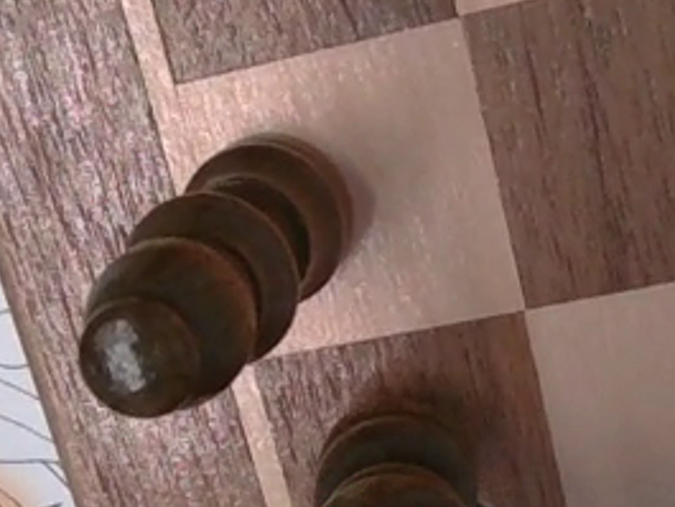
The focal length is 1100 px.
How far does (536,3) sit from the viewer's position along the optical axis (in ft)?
0.340

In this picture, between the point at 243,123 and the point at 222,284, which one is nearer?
the point at 222,284

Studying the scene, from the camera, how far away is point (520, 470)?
117mm

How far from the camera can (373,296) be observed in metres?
0.115

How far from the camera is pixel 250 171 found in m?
0.103

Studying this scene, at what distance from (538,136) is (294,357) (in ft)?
0.116

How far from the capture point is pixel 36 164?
0.117m

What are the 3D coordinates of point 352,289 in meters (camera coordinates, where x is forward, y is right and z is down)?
(0.115, 0.002, 0.004)

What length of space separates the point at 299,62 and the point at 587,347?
0.136 ft

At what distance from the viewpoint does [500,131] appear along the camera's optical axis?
108mm

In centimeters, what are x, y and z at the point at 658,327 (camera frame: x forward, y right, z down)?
(11.0, 3.3, 0.8)

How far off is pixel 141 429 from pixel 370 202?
0.037 metres

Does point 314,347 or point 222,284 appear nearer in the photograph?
point 222,284

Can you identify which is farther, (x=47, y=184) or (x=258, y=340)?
(x=47, y=184)

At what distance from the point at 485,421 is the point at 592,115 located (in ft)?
0.112

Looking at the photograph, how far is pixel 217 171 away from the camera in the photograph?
0.344 feet

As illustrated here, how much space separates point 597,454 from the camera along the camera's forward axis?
0.115 m

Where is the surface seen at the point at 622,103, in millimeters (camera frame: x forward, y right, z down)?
(105, 28, -15)

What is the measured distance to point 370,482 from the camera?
10.2 centimetres

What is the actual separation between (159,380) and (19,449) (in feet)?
0.291

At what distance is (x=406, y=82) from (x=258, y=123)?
0.052 feet
